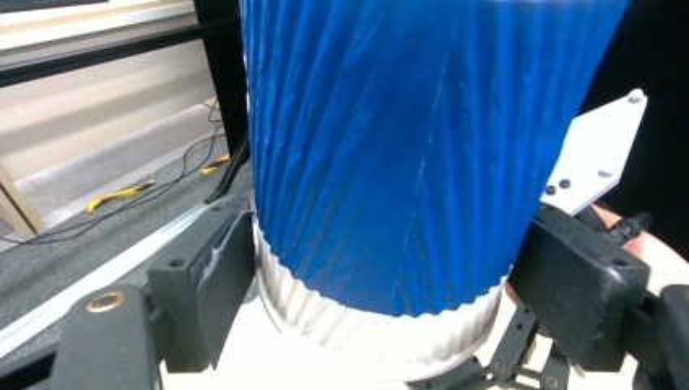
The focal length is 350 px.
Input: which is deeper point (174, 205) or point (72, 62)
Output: Point (174, 205).
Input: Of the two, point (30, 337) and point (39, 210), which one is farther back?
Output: Point (39, 210).
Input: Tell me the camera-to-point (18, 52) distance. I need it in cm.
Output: 107 centimeters.
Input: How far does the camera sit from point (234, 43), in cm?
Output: 135 centimeters.
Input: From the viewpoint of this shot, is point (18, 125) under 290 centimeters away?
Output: Yep.
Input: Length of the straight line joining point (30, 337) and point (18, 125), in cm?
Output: 72 centimeters.
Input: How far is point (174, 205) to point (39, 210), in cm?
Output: 53 centimeters.
